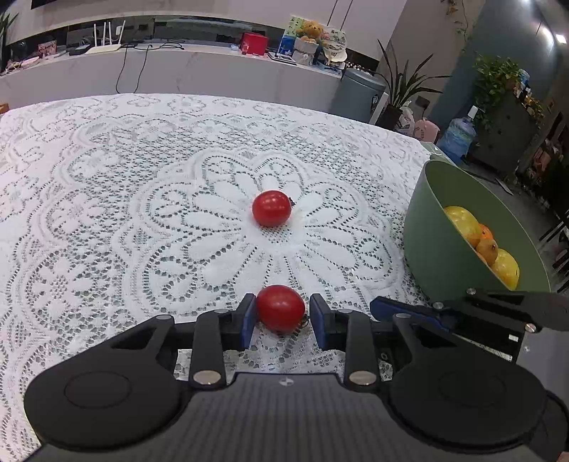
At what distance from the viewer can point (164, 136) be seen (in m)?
0.276

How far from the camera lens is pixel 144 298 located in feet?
0.492

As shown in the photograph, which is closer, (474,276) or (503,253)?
(474,276)

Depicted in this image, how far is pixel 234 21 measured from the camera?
3.831ft

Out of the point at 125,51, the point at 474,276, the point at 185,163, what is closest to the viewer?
the point at 474,276

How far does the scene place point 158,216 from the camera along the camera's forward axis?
197 mm

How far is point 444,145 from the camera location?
1.972 meters

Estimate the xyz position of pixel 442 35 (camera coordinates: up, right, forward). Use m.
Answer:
(1.606, 1.247, 1.353)

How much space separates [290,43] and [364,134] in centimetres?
132.0

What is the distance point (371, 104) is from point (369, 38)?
2.124 feet

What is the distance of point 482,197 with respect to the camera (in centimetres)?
26.7

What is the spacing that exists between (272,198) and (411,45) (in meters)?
2.090

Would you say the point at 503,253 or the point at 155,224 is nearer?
the point at 155,224

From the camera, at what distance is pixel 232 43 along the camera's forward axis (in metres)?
1.290

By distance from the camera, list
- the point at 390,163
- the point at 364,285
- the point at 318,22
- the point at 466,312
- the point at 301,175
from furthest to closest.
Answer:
the point at 318,22 → the point at 390,163 → the point at 301,175 → the point at 364,285 → the point at 466,312

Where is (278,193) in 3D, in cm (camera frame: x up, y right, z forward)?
(3.6, -0.6, 21.6)

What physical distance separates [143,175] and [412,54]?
213.4cm

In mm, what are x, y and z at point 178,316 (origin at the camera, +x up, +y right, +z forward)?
(-49, -67, 150)

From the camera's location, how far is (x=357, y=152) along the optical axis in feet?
1.254

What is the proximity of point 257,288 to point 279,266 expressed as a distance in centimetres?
2.7

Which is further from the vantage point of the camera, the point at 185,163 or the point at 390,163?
the point at 390,163

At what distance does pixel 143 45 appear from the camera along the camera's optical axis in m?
0.981

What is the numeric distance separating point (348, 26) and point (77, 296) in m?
1.921
